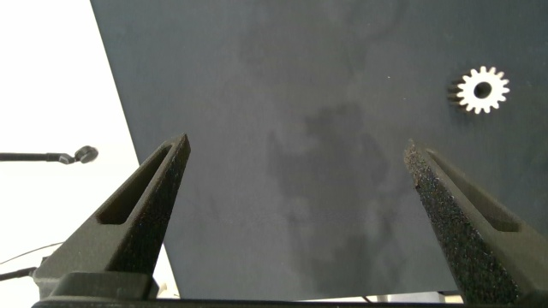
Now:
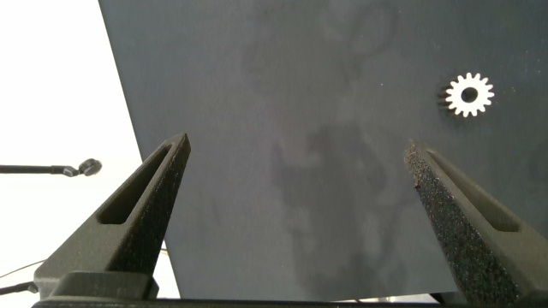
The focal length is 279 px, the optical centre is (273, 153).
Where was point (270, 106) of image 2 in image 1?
[269, 99]
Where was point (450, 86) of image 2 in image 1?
[462, 81]
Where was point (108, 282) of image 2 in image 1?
on the gripper
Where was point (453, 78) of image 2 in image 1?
[465, 71]
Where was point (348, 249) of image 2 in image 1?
[349, 247]
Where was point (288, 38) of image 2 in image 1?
[290, 26]
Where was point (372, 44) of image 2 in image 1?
[380, 33]
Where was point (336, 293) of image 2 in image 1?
[336, 289]
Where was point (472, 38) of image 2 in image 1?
[487, 27]
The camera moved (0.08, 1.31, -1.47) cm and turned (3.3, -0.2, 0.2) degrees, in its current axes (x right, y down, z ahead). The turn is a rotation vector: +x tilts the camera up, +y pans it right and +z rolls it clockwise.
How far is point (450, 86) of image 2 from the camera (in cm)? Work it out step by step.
Same point in image 1: (462, 81)
Lens distortion: small
With the camera's turn undone = (462, 81) rotated by (-3.3, 0.2, -0.2) degrees = (461, 97)
Shift in x = 461 - 450 = 11 px
Pixels from centre = 461 - 273 = 188 px
Depth = (focal length · move right - pixels from centre · move ahead) / shift = (279 · 0.08 - 188 · (-1.47)) / 11 = (22.32 - (-276.36)) / 11 = 298.68 / 11 = 27.2 cm
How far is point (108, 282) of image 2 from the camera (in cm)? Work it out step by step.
Same point in image 1: it moves with the camera, so can't triangulate
Estimated depth ≈ 6.0 cm
